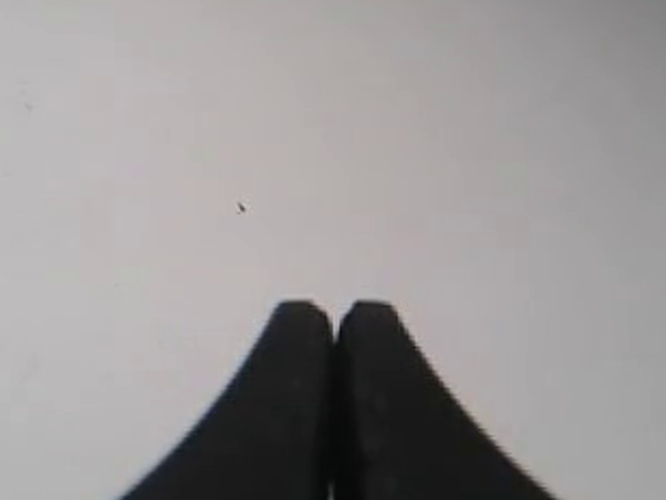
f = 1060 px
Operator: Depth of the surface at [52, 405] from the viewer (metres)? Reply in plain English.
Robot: From the viewpoint of this photo, the surface at [52, 405] is 0.343m away.
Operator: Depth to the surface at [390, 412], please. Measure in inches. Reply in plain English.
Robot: Along the camera's viewing axis, the surface at [390, 412] is 3.6in out.
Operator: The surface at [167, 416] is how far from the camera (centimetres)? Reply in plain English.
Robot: The surface at [167, 416] appears at a camera distance of 34.0cm.
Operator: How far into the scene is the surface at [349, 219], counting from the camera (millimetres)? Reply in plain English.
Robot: The depth of the surface at [349, 219] is 415mm.
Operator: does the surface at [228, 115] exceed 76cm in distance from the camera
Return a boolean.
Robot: False
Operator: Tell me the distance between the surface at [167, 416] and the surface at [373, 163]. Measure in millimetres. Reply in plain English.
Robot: The surface at [167, 416] and the surface at [373, 163] sit about 152mm from each other.
